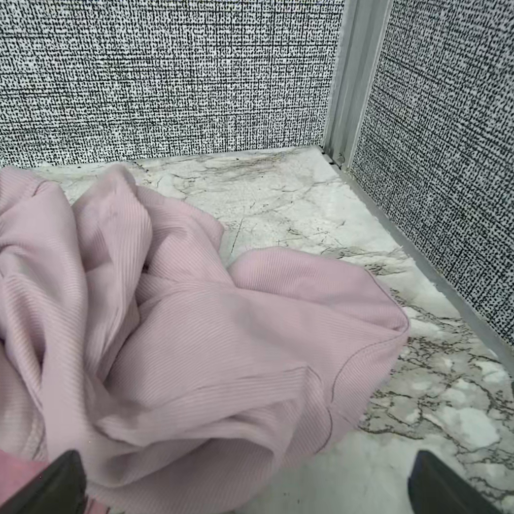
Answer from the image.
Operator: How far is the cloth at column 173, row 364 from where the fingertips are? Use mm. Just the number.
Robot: 65
